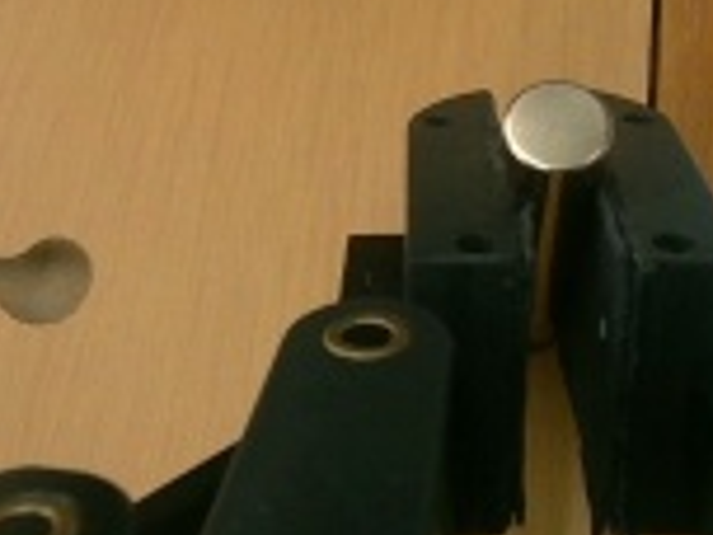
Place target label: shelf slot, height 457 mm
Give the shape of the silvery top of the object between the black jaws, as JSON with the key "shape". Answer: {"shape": "round"}
How much distance lies between the spot at pixel x=68, y=152 and the spot at pixel x=232, y=213, point to point, in cm? Answer: 2.3 centimetres
Say how much deeper the spot at pixel x=232, y=213 sits than the point at x=560, y=129. Measure in cm. Answer: 2.5 centimetres
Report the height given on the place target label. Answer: 457 mm
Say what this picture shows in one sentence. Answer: Black gripper jaws hold a small object with a round, silvery top above a light wood-grain surface that has a rounded grey mark or opening at the left.
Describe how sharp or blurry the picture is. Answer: Somewhat blurry and low resolution
From the point at x=560, y=129, how far is the spot at pixel x=222, y=293, in cm? Answer: 4.2 centimetres
